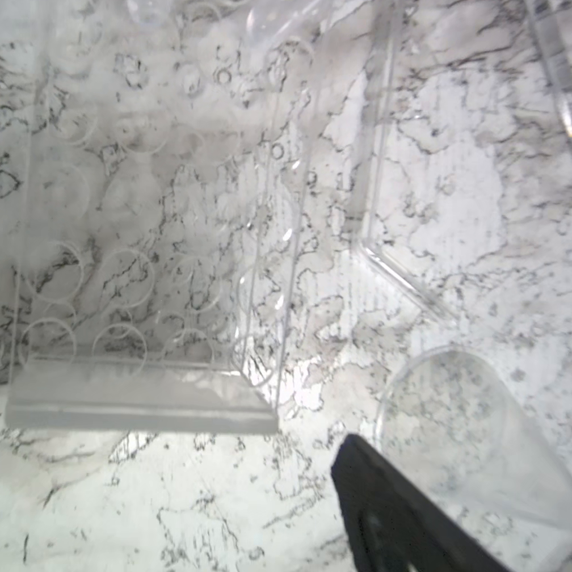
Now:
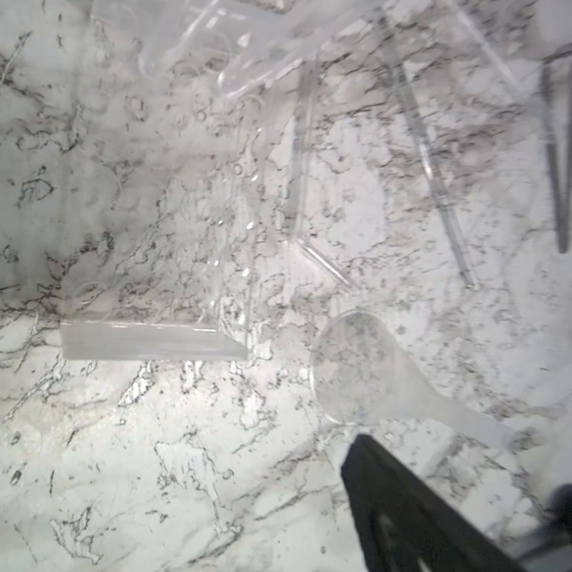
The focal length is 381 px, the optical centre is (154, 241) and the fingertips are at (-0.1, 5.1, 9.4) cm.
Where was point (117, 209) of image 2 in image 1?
[105, 209]
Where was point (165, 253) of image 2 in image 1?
[172, 268]
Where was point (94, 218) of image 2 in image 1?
[74, 221]
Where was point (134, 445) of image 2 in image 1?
[131, 510]
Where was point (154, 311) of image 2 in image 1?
[156, 344]
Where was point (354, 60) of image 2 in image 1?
out of view
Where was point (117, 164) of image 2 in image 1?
[105, 149]
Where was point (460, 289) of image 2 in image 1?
out of view
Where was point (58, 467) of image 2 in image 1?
[34, 532]
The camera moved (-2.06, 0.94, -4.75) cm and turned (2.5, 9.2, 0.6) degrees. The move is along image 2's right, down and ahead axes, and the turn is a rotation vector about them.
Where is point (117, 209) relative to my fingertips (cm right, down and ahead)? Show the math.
Same point in image 1: (105, 209)
Lens distortion: small
Corrected for the turn = (105, 209) rotated by (-2.5, -9.2, -0.6) degrees = (41, 226)
Parallax in x = 41 - 117 = -76 px
Pixels from centre = 41 - 154 = -113 px
Depth = (focal length × move right - pixels from centre × move ahead) / parallax = (381 × (-2.06) - (-113) × (-4.75)) / (-76) = (-784.86 - 536.75) / (-76) = -1321.61 / (-76) = 17.4 cm
Right of the camera = (x - centre x) × depth / focal length = (117 - 154) × 17.4 / 381 = -1.7 cm
Down from the camera = (y - centre y) × depth / focal length = (209 - 241) × 17.4 / 381 = -1.5 cm
From the fingertips = (right, down, depth) - fingertips = (-1.7, -1.5, 17.4) - (-0.1, 5.1, 9.4) = (-1.6, -6.6, 8.0) cm
Between the fingers? no
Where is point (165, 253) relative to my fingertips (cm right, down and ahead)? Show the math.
Same point in image 1: (172, 268)
Lens distortion: small
Corrected for the turn = (172, 268) rotated by (-2.5, -9.2, -0.6) degrees = (111, 285)
Parallax in x = 111 - 165 = -54 px
Pixels from centre = 111 - 154 = -43 px
Depth = (focal length × move right - pixels from centre × move ahead) / parallax = (381 × (-2.06) - (-43) × (-4.75)) / (-54) = (-784.86 - 204.25) / (-54) = -989.11 / (-54) = 18.3 cm
Right of the camera = (x - centre x) × depth / focal length = (165 - 154) × 18.3 / 381 = 0.5 cm
Down from the camera = (y - centre y) × depth / focal length = (253 - 241) × 18.3 / 381 = 0.6 cm
From the fingertips = (right, down, depth) - fingertips = (0.5, 0.6, 18.3) - (-0.1, 5.1, 9.4) = (0.6, -4.5, 8.9) cm
Between the fingers? no
